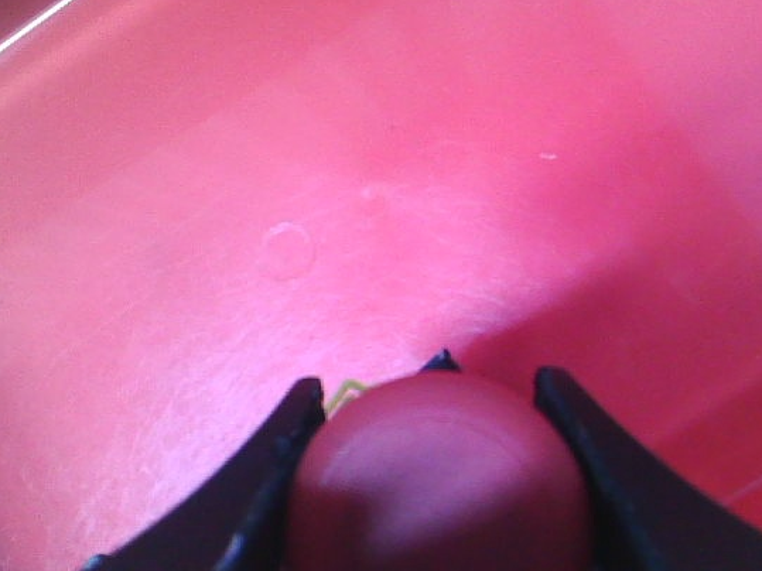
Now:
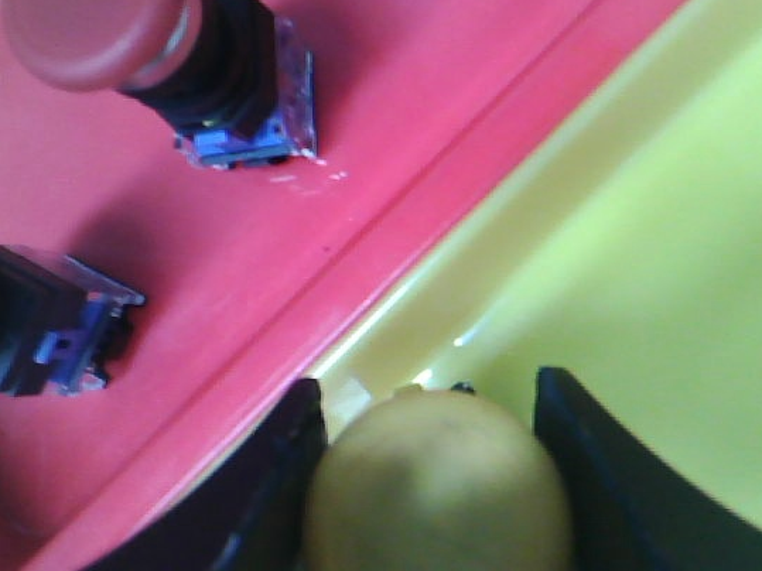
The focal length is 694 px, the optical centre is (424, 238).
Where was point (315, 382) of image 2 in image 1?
on the gripper
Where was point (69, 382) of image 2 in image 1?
out of view
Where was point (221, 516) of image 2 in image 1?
on the gripper
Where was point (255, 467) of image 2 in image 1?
on the gripper
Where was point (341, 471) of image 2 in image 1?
moved
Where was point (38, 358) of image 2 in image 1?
out of view
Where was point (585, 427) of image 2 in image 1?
on the gripper
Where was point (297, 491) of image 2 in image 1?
on the gripper
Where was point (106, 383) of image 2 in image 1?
out of view
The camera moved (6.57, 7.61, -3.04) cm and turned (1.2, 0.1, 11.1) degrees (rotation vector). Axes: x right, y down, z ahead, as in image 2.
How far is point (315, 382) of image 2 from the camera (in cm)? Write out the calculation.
Same point in image 1: it moves with the camera, so can't triangulate
Estimated depth: about 11.1 cm
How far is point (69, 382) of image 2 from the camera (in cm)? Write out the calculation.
Same point in image 1: out of view, so can't triangulate
Estimated depth: about 18.5 cm
